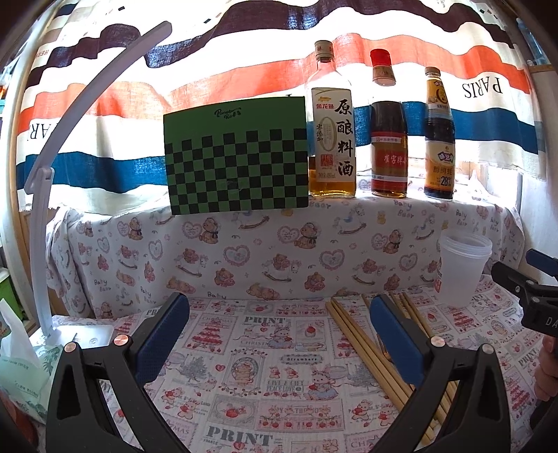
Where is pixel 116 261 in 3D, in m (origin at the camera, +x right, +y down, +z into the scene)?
(-0.288, 0.052, 0.302)

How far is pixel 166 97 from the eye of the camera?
0.264m

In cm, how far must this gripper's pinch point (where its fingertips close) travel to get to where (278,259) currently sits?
16.4

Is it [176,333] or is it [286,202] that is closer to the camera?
[176,333]

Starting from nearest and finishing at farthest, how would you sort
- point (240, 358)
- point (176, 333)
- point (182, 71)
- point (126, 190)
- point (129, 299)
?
point (176, 333) → point (240, 358) → point (182, 71) → point (126, 190) → point (129, 299)

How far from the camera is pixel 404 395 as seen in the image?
5.04 inches

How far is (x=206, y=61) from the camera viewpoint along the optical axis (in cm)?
23.5

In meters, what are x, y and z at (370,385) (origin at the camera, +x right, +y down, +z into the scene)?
(0.089, 0.147, 0.153)

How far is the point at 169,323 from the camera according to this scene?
3.23 inches

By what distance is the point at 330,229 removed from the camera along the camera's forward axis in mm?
280

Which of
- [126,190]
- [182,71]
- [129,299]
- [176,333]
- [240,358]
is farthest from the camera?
[129,299]

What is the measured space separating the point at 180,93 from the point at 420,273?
49.3cm

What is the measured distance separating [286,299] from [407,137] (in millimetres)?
319

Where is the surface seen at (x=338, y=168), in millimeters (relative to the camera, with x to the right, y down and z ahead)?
(85, -90, 282)

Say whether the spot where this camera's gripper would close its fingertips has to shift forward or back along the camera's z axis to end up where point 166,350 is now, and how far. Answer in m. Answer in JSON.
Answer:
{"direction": "back", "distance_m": 0.056}

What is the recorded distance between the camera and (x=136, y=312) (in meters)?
0.324

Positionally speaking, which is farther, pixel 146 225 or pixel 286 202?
pixel 146 225

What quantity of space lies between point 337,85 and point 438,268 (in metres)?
0.315

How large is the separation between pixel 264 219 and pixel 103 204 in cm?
27.6

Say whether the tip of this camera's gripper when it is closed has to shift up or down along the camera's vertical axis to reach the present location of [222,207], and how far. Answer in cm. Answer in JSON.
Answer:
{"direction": "up", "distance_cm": 6.5}

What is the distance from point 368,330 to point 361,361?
54 mm

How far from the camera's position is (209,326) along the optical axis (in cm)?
25.5

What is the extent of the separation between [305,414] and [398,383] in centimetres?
9.4

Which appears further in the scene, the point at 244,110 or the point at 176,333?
the point at 244,110

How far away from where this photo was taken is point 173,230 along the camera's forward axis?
0.911 feet

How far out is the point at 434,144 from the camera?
263 millimetres

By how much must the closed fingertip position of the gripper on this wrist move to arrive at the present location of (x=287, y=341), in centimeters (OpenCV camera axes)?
(1.1, 9.3, 9.7)
